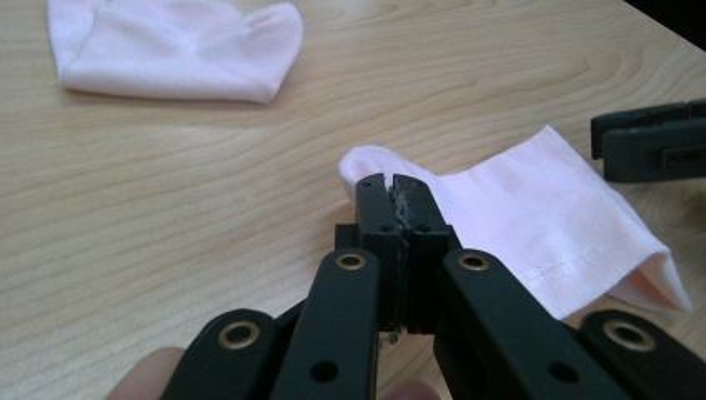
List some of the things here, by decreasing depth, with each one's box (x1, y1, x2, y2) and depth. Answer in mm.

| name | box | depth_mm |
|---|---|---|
| light pink sock | [48, 0, 303, 103] | 160 |
| light pink sock | [340, 127, 691, 318] | 147 |

